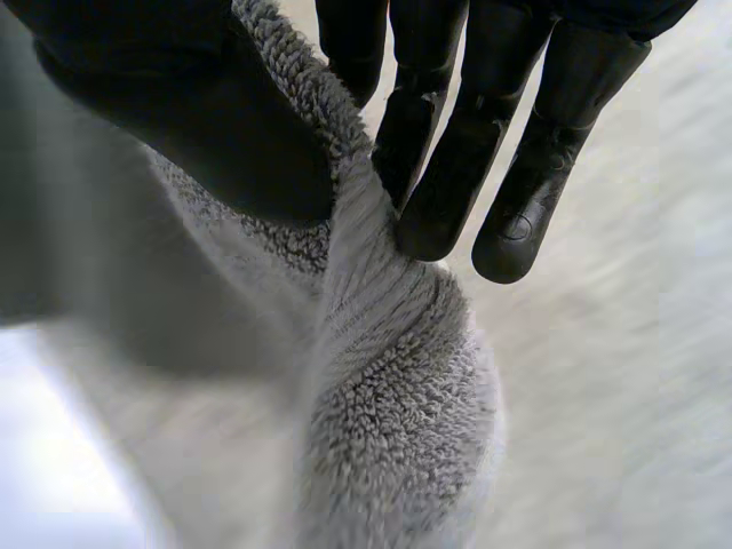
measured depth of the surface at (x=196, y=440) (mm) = 557
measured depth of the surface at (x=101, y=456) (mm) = 567
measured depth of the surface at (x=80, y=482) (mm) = 562
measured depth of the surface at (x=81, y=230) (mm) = 642
